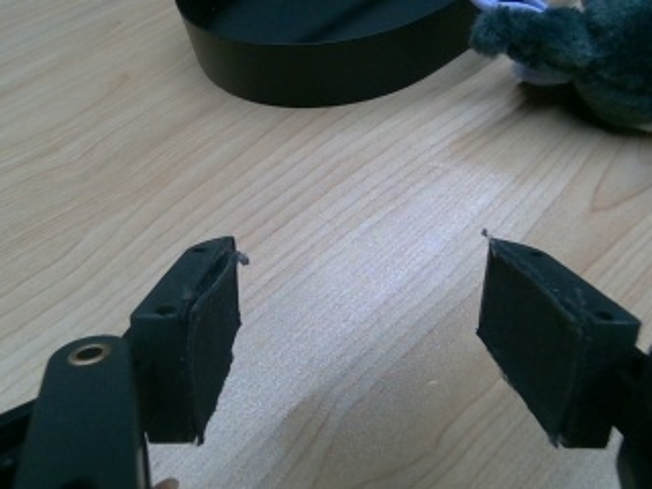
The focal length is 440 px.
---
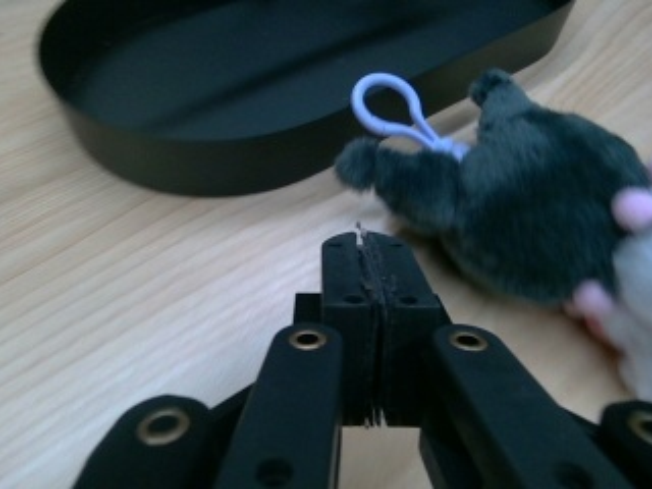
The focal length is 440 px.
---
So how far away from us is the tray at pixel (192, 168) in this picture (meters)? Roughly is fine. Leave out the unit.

0.16

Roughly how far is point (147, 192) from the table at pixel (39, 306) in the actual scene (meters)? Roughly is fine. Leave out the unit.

0.06

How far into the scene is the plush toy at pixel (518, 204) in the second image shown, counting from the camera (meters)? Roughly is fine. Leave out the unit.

0.13

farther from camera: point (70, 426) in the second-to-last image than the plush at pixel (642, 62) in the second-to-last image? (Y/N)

N

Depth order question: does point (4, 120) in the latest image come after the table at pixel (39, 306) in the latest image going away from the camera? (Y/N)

Y

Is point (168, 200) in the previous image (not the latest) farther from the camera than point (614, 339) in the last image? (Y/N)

Y

